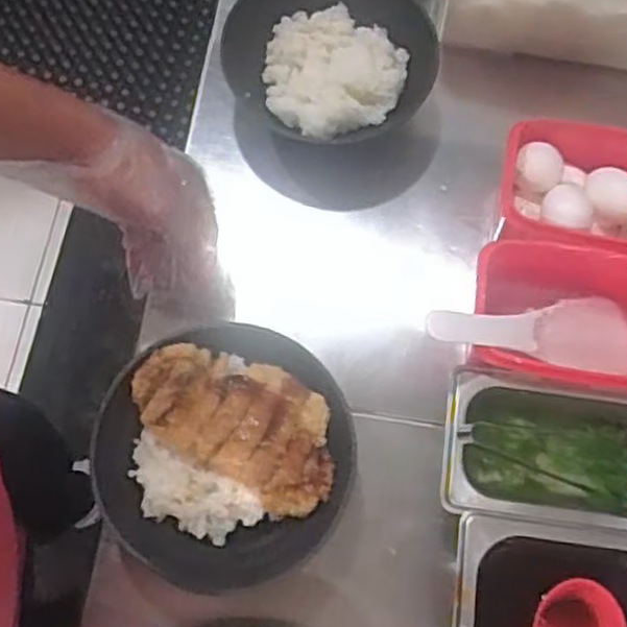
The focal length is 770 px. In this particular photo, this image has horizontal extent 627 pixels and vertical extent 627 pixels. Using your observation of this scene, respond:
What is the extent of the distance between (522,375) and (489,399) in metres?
0.04

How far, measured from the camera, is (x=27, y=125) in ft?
1.60

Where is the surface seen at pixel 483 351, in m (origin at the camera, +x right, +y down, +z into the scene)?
(0.124, 0.026, 0.561)

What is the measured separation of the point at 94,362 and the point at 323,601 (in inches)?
38.05

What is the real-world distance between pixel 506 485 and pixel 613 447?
8.8 cm

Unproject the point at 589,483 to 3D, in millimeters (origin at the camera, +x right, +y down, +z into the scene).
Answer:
(212, 129, 593)

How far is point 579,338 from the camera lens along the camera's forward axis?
619 millimetres

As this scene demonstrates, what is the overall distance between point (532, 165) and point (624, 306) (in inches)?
5.53

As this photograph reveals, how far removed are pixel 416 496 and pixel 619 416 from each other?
168mm

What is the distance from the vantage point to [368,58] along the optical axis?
0.67 meters

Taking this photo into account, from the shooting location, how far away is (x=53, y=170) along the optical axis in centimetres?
50.9

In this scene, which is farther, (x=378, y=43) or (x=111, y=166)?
(x=378, y=43)

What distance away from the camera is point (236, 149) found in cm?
69.2

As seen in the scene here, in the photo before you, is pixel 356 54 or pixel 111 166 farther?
pixel 356 54

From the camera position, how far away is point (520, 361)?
0.56 meters

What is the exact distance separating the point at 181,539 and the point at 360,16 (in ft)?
1.53

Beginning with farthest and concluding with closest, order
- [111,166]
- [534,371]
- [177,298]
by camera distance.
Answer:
[177,298], [534,371], [111,166]

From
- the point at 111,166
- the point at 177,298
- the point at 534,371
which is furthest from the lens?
the point at 177,298

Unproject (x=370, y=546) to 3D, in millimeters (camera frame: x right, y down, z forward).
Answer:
(46, 182, 615)

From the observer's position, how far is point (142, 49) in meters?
1.65

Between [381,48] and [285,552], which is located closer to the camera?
[285,552]

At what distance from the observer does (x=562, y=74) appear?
0.72 meters

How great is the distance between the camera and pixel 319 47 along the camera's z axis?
675mm
